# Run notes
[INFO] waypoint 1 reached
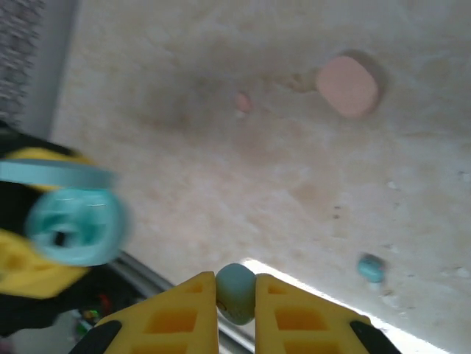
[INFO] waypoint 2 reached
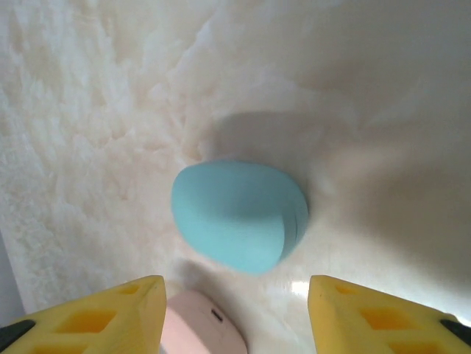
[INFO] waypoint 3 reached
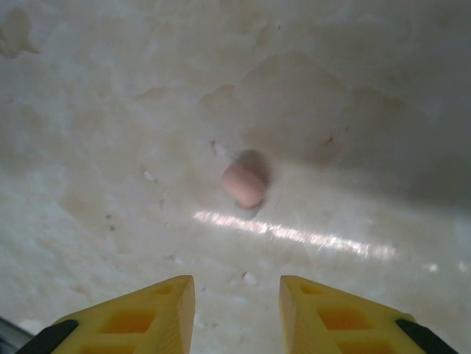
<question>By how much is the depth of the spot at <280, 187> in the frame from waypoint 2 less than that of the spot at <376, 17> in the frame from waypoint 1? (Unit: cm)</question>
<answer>16.2 centimeters</answer>
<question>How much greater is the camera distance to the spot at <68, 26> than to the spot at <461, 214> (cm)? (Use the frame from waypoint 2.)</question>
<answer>11.9 centimeters</answer>
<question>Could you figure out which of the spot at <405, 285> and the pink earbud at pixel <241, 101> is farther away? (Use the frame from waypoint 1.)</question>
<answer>The pink earbud at pixel <241, 101></answer>
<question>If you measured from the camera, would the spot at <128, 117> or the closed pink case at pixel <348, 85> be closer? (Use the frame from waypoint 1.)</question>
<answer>The closed pink case at pixel <348, 85></answer>
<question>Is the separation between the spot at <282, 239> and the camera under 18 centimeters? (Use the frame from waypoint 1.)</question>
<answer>No</answer>
